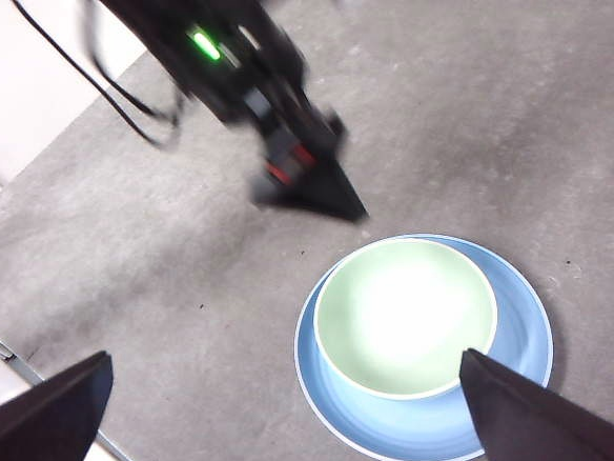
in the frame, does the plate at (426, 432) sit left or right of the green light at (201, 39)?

Right.

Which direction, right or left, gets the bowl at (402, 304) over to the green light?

Left.

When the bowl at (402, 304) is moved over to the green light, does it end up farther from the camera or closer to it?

Closer.

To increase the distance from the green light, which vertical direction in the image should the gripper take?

Down.

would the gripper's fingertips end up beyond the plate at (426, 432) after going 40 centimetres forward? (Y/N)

Y.

